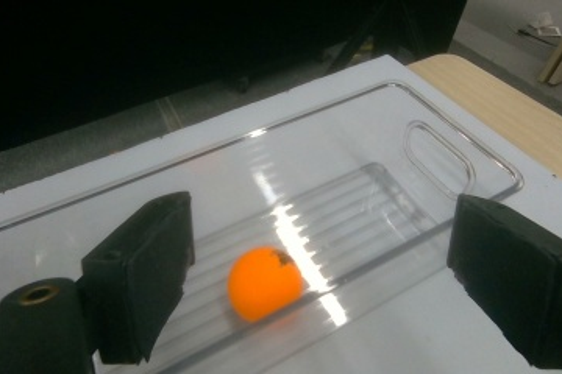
Operator: Judging by the image, how wide do you think the orange ball is? Reply in plain English.
Robot: The orange ball: about 37 mm.
